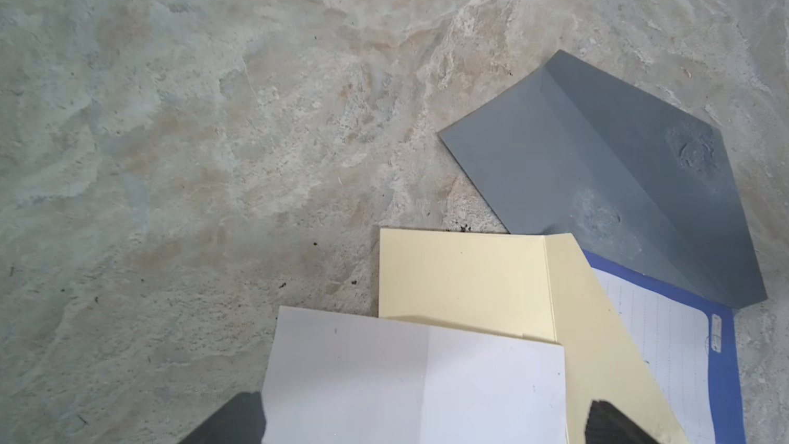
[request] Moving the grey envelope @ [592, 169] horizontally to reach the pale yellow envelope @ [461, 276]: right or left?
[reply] left
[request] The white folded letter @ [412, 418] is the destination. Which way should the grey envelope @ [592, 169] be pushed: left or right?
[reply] left
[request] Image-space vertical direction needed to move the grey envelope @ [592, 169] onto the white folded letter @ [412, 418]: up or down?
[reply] down
